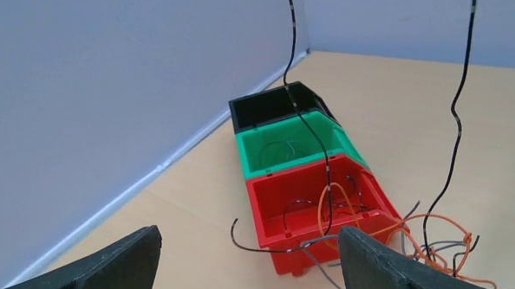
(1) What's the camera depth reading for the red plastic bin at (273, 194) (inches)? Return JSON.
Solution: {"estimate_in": 18.7}
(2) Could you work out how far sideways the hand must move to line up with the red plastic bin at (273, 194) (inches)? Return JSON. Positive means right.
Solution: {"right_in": 0.9}
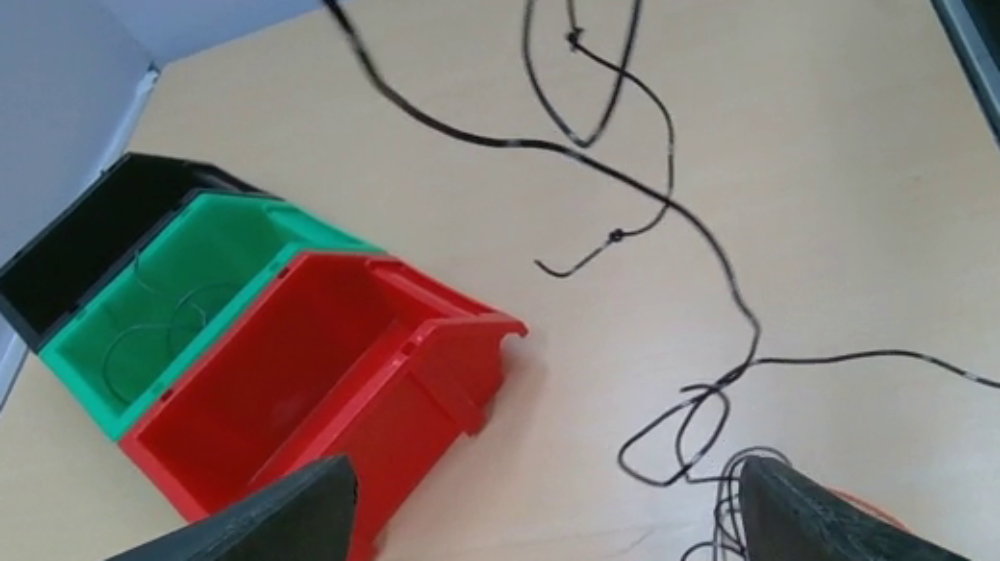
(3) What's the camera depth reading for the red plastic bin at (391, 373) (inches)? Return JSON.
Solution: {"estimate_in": 13.4}
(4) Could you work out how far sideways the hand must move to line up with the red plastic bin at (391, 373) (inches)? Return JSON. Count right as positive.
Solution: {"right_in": -3.0}
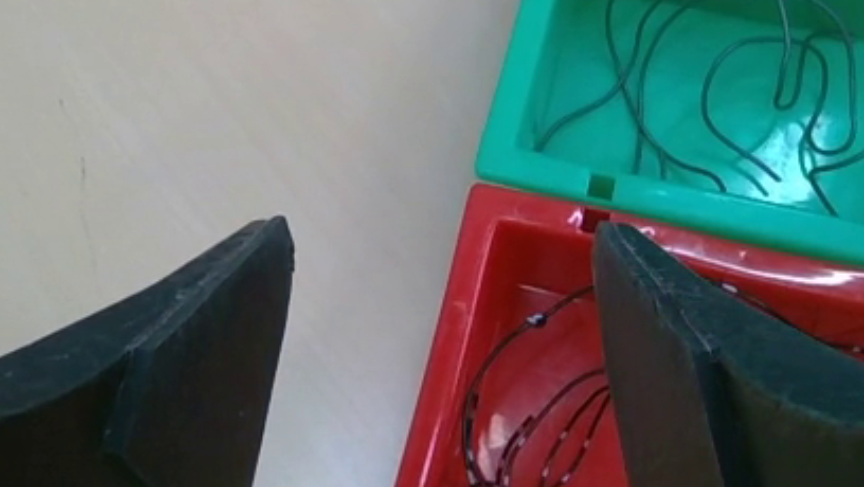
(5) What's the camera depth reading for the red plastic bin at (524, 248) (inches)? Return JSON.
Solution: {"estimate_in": 9.4}
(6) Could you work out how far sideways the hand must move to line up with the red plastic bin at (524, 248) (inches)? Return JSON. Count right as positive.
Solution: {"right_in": 0.8}
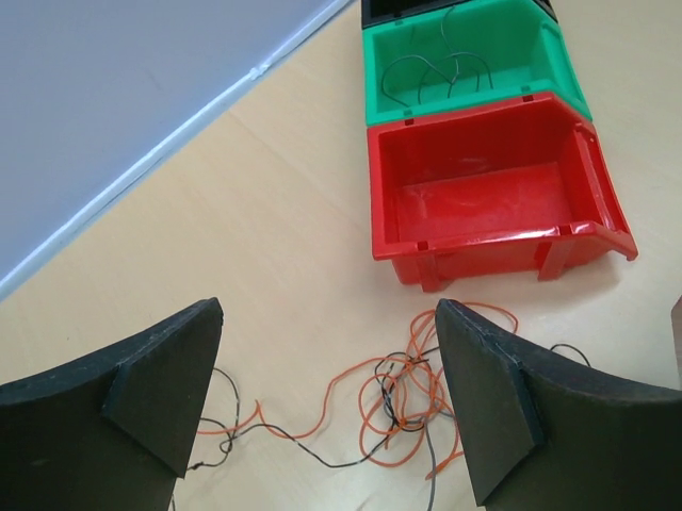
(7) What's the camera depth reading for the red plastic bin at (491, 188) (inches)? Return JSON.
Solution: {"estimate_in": 14.5}
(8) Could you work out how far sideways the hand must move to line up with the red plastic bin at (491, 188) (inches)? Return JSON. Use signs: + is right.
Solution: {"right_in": 5.4}
